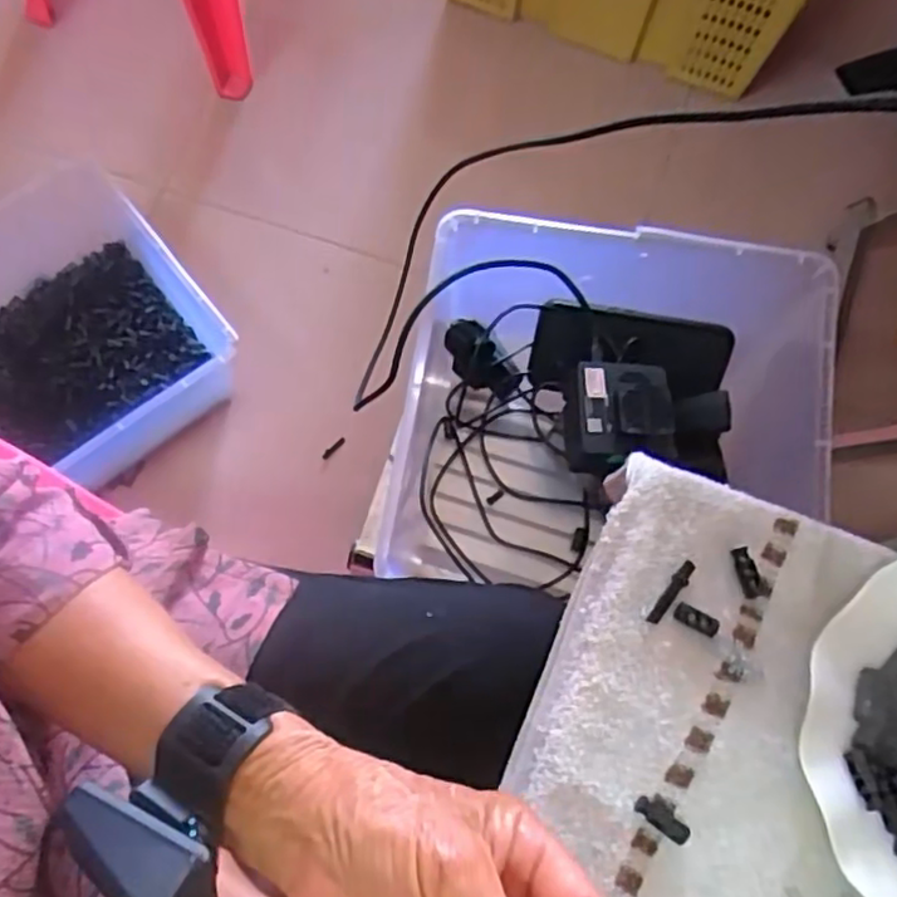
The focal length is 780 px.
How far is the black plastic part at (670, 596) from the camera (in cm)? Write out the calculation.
Edge pixels: (692, 561), (649, 624)
Physical size ~ 3.7 cm
Size in the image = sqrt((692 - 649)**2 + (624 - 561)**2) = 76 px
Depth = focal length * physical size / size in the image = 780 * 3.7 / 76 = 38.0 cm
